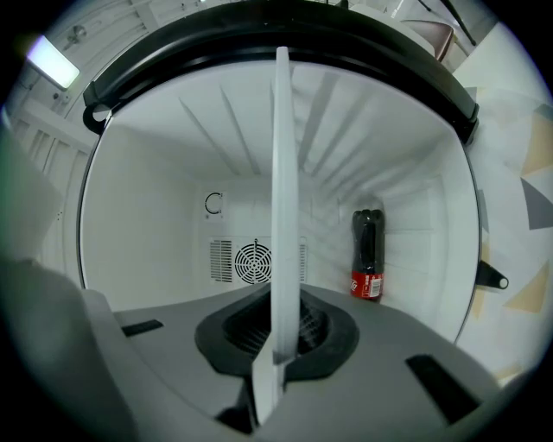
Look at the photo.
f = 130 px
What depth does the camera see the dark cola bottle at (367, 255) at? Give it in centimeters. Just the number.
20.2
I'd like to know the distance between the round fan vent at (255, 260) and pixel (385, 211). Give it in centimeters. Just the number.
26.5
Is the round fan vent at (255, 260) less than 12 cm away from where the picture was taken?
Nope.
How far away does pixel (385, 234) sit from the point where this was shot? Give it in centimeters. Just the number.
20.5
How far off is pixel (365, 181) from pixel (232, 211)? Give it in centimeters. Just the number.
26.6
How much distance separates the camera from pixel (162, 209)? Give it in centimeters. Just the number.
16.6
